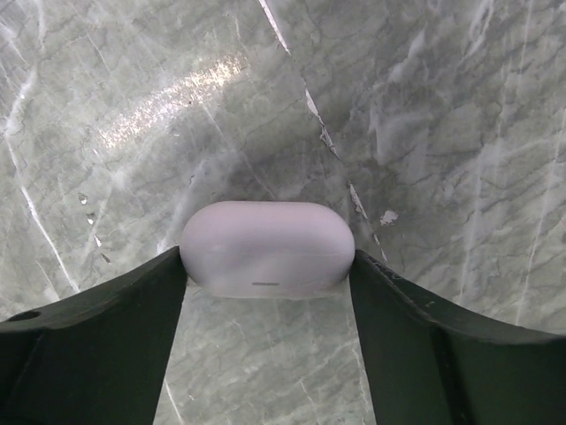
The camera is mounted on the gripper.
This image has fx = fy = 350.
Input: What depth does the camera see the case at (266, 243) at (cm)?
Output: 12.1 centimeters, roughly.
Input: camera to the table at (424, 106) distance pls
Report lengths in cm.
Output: It's about 12.8 centimeters away.
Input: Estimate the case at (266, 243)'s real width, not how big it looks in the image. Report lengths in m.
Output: 0.036 meters
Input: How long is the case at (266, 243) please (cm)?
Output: I'd guess 6.4 centimeters.
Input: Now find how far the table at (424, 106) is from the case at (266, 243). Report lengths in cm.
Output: My estimate is 7.7 centimeters.
